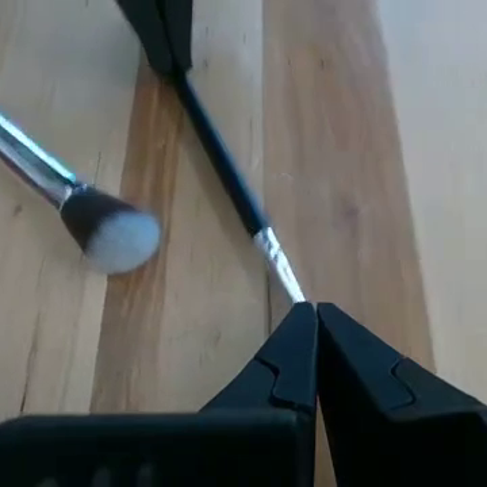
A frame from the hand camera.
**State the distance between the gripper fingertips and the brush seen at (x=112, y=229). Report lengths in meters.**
0.06 m

